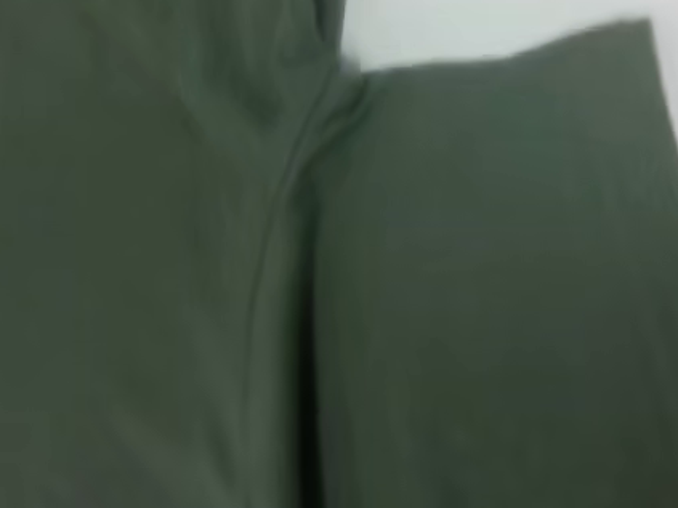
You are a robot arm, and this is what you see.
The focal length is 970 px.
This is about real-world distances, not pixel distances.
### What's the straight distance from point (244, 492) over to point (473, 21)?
14.4 cm

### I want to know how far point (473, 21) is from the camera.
27.1 cm

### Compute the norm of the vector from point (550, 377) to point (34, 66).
20.8 cm

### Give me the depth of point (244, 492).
26.6 cm

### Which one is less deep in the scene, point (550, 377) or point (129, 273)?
point (550, 377)

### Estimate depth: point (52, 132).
32.8 cm

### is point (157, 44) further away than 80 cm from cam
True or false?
false

